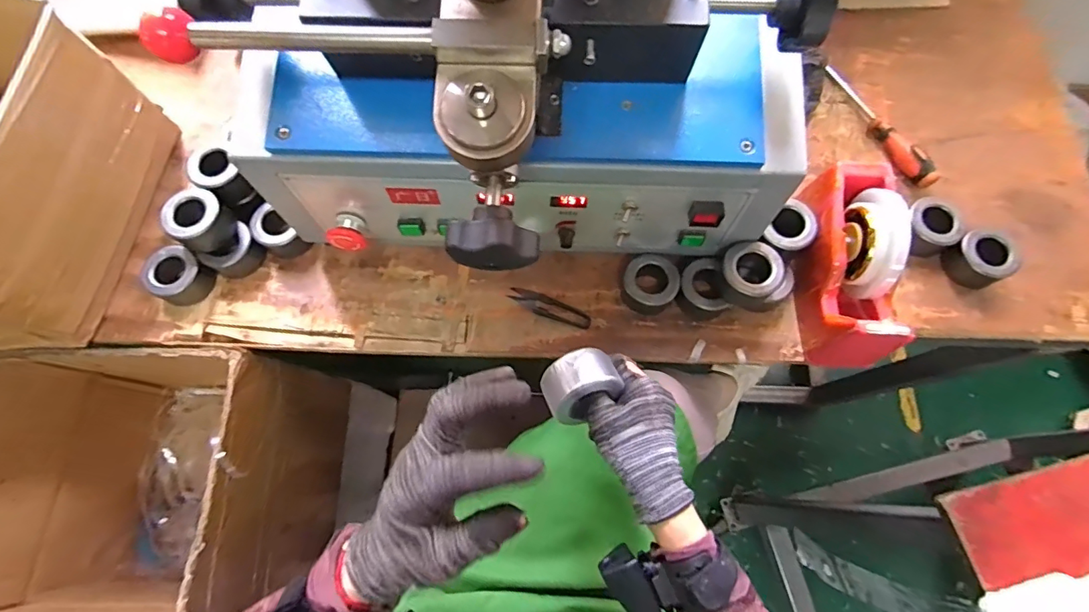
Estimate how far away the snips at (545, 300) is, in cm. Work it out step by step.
Edges: (511, 290), (590, 325)
Real span ≈ 9.9 cm
Span in pixels = √((590 - 511)² + (325 - 290)²) = 86 px
Focal length ≈ 490 px
Depth = focal length × real span / span in pixels = 490 × 9.9 / 86 = 56.4 cm
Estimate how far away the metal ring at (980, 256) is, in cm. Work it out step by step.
Edges: (946, 275), (1012, 243)
Real span ≈ 8.1 cm
Span in pixels = √((1012 - 946)² + (275 - 243)²) = 73 px
Depth = focal length × real span / span in pixels = 490 × 8.1 / 73 = 54.4 cm
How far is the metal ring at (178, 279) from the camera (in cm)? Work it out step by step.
Edges: (150, 255), (203, 300)
Real span ≈ 7.9 cm
Span in pixels = √((203 - 150)² + (300 - 255)²) = 70 px
Depth = focal length × real span / span in pixels = 490 × 7.9 / 70 = 55.3 cm
